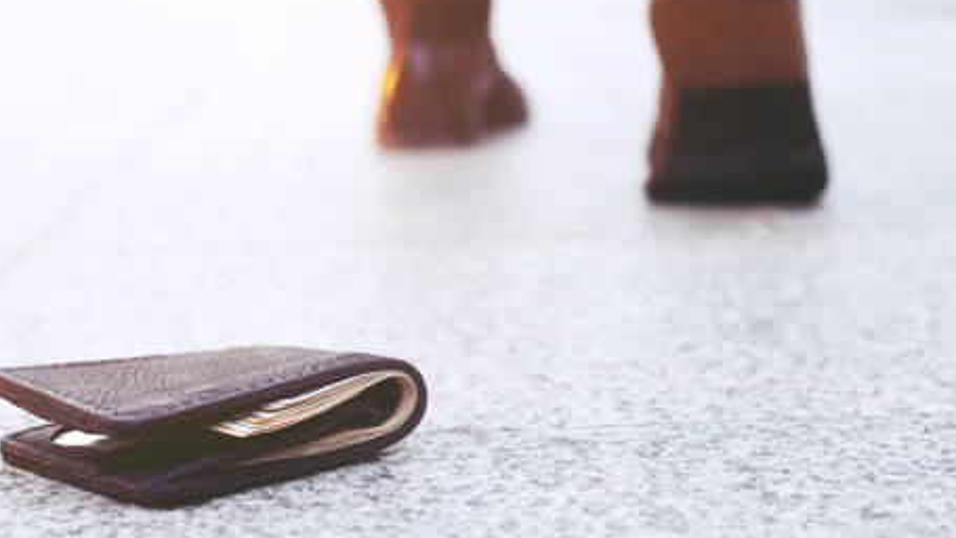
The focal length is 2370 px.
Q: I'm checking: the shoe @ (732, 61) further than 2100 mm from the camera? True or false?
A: False
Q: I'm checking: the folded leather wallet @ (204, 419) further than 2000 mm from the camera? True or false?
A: False
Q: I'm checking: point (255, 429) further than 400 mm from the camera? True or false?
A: True
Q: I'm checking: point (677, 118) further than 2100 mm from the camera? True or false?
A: False
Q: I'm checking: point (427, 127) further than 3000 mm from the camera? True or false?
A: False
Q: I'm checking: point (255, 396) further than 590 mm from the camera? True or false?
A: True
